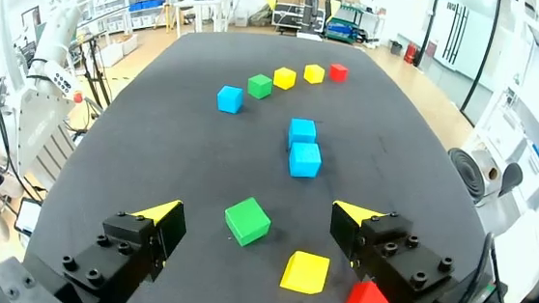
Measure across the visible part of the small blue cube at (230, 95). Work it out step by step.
Actual size ≈ 4.2 cm
Opposite edges: (230, 86), (230, 112)
Size in the image = 112 − 86 = 26 px
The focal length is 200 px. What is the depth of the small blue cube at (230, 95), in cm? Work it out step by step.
Distance from the camera = focal length × actual size ÷ size in the image = 200 × 4.2 ÷ 26 = 32.3 cm
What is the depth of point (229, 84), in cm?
38.4
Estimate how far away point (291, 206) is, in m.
0.207
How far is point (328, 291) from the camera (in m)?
0.137
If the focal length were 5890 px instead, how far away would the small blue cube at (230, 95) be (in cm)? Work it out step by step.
Distance from the camera = focal length × actual size ÷ size in the image = 5890 × 4.2 ÷ 26 = 951.5 cm
